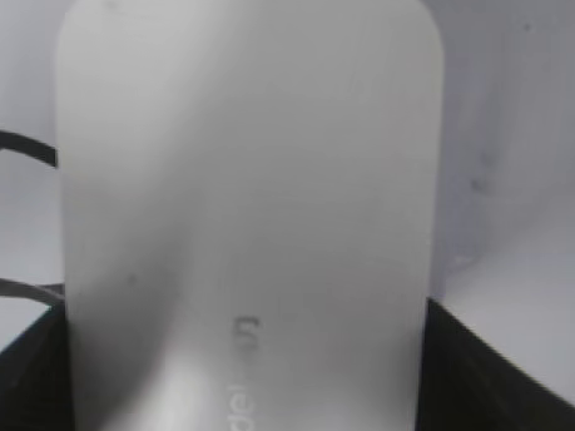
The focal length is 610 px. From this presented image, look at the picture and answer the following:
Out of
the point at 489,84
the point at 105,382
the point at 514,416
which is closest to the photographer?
the point at 514,416

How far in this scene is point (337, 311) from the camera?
10.0 centimetres

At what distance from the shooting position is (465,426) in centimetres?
9.1

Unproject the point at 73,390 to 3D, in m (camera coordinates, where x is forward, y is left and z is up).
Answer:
(0.104, 0.037, -0.030)

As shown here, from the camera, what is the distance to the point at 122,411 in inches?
4.03

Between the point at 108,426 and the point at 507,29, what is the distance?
0.347 ft

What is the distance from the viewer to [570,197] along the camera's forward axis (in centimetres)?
13.5

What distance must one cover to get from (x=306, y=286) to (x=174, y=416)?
3.2 centimetres

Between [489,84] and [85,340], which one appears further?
[489,84]

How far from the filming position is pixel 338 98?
93 mm

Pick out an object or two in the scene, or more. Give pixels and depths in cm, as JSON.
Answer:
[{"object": "eraser", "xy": [246, 246], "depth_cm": 9.6}]

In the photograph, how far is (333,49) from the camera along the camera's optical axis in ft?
0.30

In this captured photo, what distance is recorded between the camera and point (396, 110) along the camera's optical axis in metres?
0.09

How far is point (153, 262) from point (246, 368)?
0.02 metres

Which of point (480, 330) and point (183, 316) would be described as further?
point (480, 330)

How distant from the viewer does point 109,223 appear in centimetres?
9.5

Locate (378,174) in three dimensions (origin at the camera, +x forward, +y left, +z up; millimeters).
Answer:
(95, -14, 6)

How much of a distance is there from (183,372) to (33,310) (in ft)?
0.20
